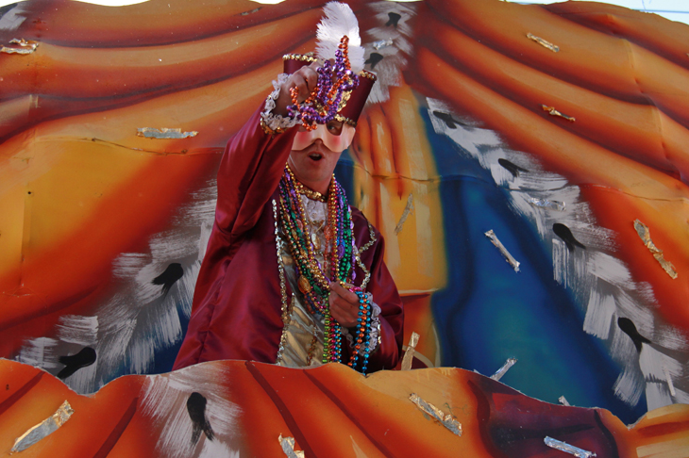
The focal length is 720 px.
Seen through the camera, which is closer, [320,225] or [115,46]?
[320,225]

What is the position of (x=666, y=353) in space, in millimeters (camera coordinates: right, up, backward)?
(1364, -528, -3060)

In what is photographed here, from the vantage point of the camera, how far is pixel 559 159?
10.9 ft

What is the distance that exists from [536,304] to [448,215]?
56 cm

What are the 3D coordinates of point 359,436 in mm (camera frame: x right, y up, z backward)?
(34, -490, -1706)

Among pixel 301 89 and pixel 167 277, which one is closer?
pixel 301 89

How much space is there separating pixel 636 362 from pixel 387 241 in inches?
46.4

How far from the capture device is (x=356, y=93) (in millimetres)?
2502

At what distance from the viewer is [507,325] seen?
315 cm

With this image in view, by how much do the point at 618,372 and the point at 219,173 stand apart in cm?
192

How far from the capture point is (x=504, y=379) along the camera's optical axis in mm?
3053

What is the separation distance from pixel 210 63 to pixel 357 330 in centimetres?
148

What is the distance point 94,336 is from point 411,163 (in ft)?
5.19

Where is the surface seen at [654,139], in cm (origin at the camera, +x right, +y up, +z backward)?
(144, 42, -332)

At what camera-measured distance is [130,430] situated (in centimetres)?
159

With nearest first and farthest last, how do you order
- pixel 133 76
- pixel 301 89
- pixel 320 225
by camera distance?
1. pixel 301 89
2. pixel 320 225
3. pixel 133 76

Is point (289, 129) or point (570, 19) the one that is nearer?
point (289, 129)

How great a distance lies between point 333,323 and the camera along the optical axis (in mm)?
2388

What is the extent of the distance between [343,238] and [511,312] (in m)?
1.03

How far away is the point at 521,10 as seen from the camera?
11.5ft

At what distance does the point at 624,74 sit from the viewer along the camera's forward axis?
11.3 ft

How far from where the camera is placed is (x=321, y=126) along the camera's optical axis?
2419 millimetres

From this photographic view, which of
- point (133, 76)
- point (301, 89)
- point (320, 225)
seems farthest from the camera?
point (133, 76)
